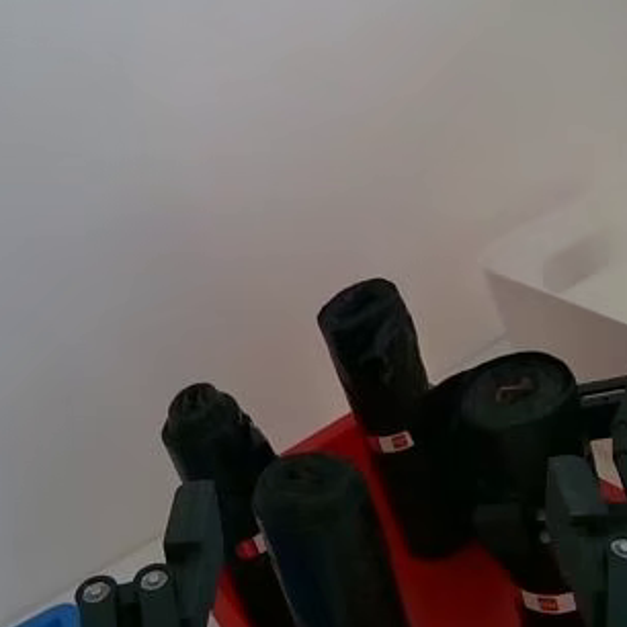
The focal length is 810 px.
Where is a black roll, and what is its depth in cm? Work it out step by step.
Pixel: (316, 513)
Endpoints: (281, 580), (386, 545)
Span in pixels = √((386 − 281)² + (580 − 545)²) = 111 px
Real span ≈ 3.9 cm
Depth = focal length × real span ÷ span in pixels = 810 × 3.9 ÷ 111 = 28.5 cm
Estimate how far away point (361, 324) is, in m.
0.394
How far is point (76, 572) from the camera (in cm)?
52.1
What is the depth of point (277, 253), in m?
0.552
